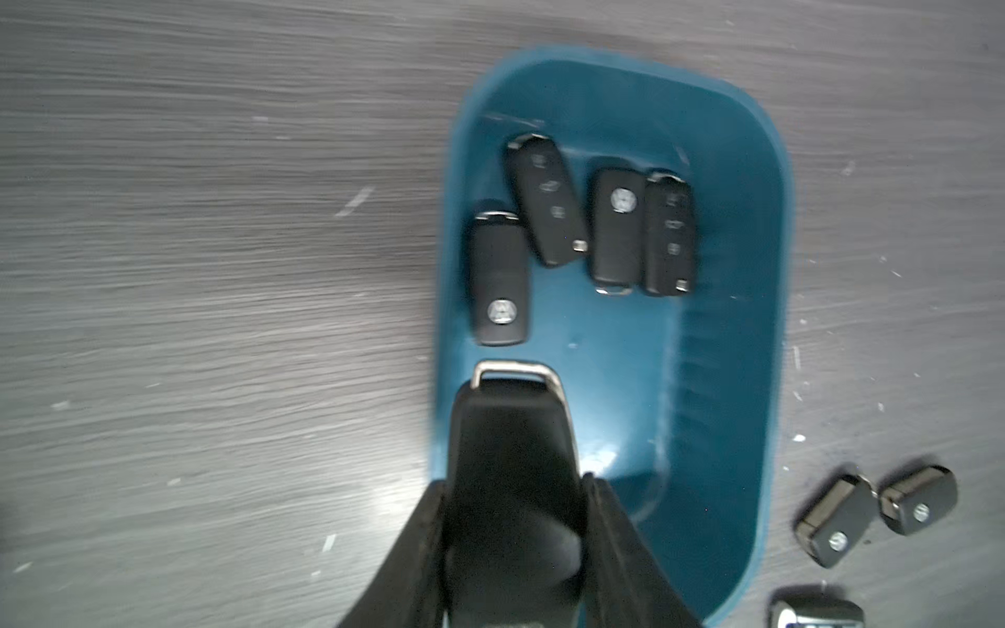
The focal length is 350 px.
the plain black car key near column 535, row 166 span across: 31 millimeters
